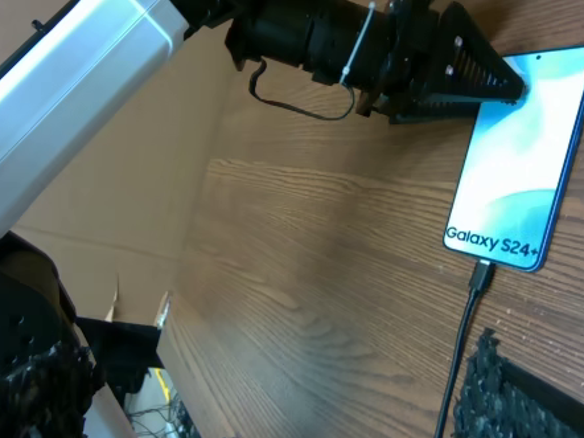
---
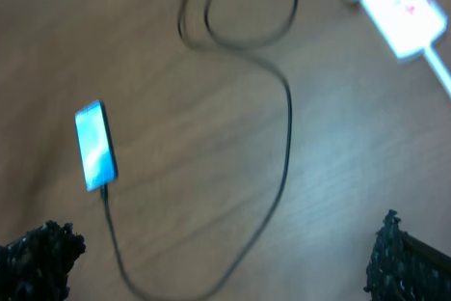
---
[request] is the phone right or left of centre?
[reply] Left.
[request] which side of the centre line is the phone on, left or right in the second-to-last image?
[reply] Right.
